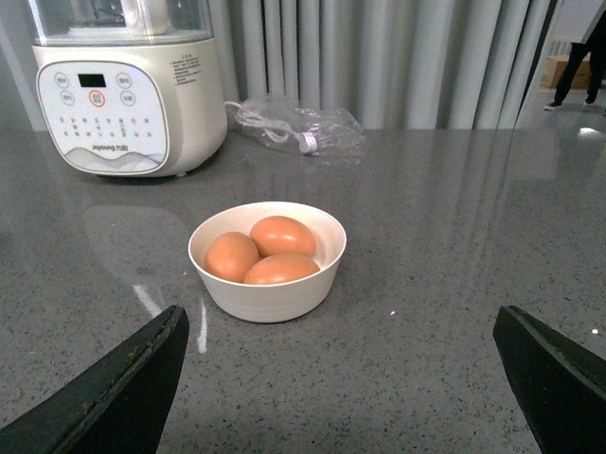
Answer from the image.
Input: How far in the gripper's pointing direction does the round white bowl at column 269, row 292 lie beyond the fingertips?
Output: 4.4 inches
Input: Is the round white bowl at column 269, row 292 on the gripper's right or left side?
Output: left
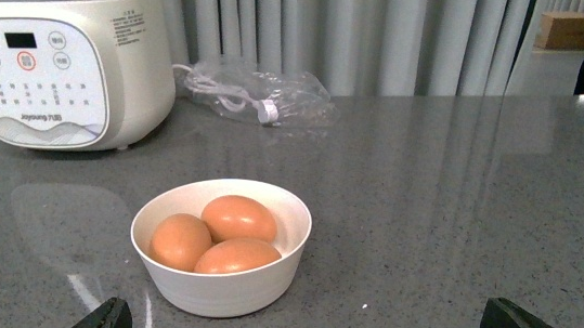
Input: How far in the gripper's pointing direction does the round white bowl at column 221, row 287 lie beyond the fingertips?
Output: 4.4 inches
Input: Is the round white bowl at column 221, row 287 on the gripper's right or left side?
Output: left
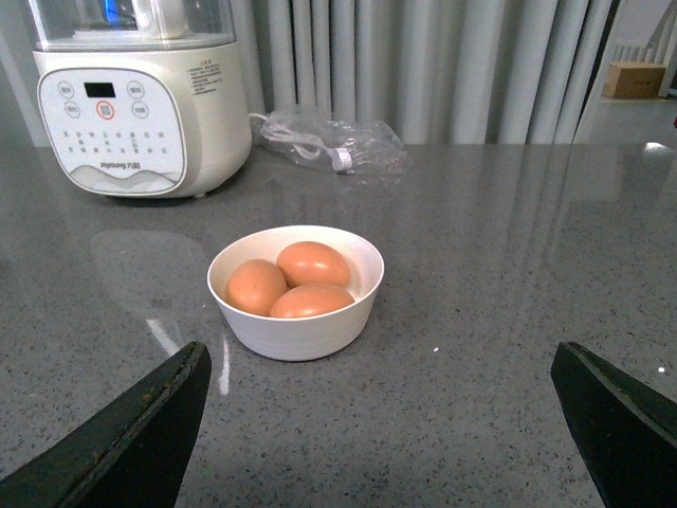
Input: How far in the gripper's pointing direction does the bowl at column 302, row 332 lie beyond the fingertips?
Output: 4.5 inches
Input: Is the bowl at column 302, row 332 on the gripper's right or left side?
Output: left
